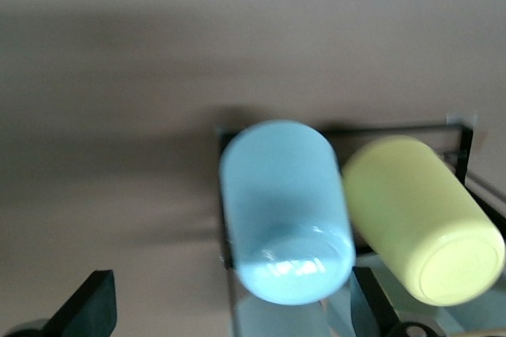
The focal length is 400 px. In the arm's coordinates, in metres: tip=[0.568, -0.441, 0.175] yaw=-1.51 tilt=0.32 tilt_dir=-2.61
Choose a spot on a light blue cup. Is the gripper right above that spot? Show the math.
Light blue cup: pixel (282, 209)
Spot straight below the gripper: (221, 177)
Gap right in the picture ≈ 0.027 m
Gap up in the picture ≈ 0.005 m (measured in the arm's xy plane; from this camera angle, the point appears below the landing spot)
Picture right, in the arm's axes = (cos(yaw), sin(yaw)) = (cos(-1.51), sin(-1.51)) = (0.061, -0.998)
Picture up, in the arm's axes = (-sin(yaw), cos(yaw)) = (0.998, 0.061)
Move = gap right × picture right + gap up × picture up = 0.027 × (0.061, -0.998) + 0.005 × (0.998, 0.061) = (0.007, -0.027) m
New position = tip + move = (0.568, -0.441) + (0.007, -0.027) = (0.575, -0.468) m
Length of the move = √(0.007² + (-0.027)²) = 0.028 m
Lined up (within 0.02 m)? 0.028 ≥ 0.02, so no
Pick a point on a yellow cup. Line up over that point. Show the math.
Yellow cup: pixel (421, 220)
Spot straight below the gripper: (221, 177)
Gap right in the picture ≈ 0.103 m
Gap up in the picture ≈ -0.009 m
Picture right, in the arm's axes = (cos(yaw), sin(yaw)) = (cos(-1.51), sin(-1.51)) = (0.061, -0.998)
Picture up, in the arm's axes = (-sin(yaw), cos(yaw)) = (0.998, 0.061)
Move = gap right × picture right + gap up × picture up = 0.103 × (0.061, -0.998) + (-0.009) × (0.998, 0.061) = (-0.003, -0.103) m
New position = tip + move = (0.568, -0.441) + (-0.003, -0.103) = (0.565, -0.544) m
Length of the move = √((-0.003)² + (-0.103)²) = 0.103 m
Lined up to begin with (within 0.02 m)? 0.103 ≥ 0.02, so no
